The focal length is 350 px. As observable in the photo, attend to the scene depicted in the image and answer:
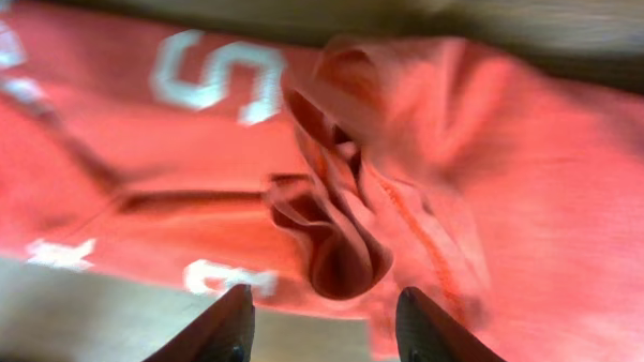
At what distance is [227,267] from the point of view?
0.187 meters

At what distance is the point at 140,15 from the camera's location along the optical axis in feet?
0.499

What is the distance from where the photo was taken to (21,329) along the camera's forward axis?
11.27 inches

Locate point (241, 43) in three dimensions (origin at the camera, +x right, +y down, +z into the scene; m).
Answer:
(-0.033, -0.056, 0.141)

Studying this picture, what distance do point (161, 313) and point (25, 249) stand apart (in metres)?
0.091

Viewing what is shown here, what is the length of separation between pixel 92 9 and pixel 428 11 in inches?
5.75

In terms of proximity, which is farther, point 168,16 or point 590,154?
point 168,16

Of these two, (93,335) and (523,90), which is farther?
(93,335)

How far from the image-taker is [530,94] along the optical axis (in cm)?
11.5

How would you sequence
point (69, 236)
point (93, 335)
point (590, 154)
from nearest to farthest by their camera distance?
point (590, 154) < point (69, 236) < point (93, 335)

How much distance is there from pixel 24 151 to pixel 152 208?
67mm

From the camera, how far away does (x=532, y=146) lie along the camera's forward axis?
4.63 inches

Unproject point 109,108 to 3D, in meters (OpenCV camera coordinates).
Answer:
(-0.091, -0.031, 0.149)

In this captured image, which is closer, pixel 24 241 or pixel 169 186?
pixel 169 186

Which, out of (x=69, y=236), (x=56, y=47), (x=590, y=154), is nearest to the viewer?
(x=590, y=154)

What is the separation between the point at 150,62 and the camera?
14.3 cm

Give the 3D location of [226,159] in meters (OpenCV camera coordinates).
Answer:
(-0.041, -0.010, 0.151)

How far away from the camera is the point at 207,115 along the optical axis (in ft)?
0.468

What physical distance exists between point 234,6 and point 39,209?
0.483ft

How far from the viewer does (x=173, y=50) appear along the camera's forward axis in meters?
0.143

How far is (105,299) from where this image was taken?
0.817ft

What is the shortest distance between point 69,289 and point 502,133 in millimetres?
294

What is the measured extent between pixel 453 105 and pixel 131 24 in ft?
0.443
